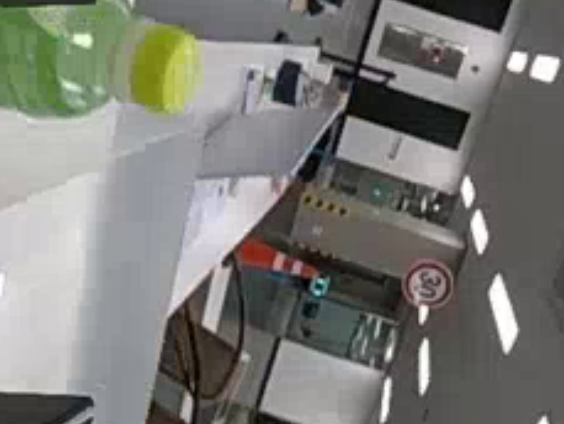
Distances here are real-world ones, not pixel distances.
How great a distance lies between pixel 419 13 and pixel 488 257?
5475 millimetres

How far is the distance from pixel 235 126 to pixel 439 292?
4.004 metres

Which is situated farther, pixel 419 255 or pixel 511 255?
pixel 419 255

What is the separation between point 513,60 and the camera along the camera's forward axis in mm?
9106

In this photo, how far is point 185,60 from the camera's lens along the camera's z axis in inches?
7.74

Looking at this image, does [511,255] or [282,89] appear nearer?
[282,89]

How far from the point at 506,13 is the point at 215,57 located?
9.915 m

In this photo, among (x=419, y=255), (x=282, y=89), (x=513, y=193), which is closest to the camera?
(x=282, y=89)

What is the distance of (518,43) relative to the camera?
911.2cm

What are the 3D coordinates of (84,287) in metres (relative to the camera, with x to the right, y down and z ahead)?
(-0.173, 0.067, 0.503)

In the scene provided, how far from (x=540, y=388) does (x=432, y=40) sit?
7.627 meters

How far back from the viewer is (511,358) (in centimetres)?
460.7

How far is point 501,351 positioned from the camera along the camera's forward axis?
4905 millimetres

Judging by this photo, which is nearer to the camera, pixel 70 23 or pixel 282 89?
pixel 70 23

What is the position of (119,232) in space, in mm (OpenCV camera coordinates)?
(-139, 18, 485)

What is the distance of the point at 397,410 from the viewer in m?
8.485

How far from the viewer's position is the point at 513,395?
429.4 cm

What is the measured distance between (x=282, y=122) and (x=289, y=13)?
3.511 m

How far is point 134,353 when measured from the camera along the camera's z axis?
53.7cm

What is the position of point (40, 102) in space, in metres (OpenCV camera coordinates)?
(-0.079, -0.037, 0.188)

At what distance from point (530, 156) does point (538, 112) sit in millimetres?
739

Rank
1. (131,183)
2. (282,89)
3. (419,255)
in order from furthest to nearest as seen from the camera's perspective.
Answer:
(419,255), (282,89), (131,183)

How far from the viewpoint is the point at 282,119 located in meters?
1.089
